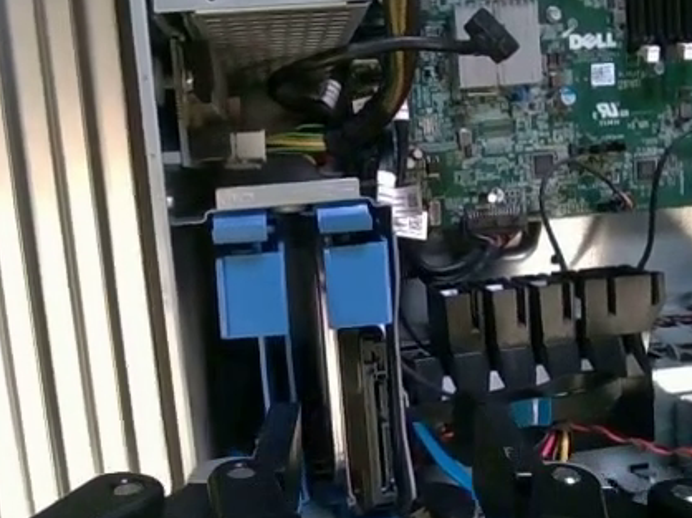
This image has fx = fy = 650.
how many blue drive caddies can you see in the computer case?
there are two of them.
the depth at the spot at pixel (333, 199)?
About 204 mm.
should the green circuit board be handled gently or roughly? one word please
gently
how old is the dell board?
can't tell from the photo
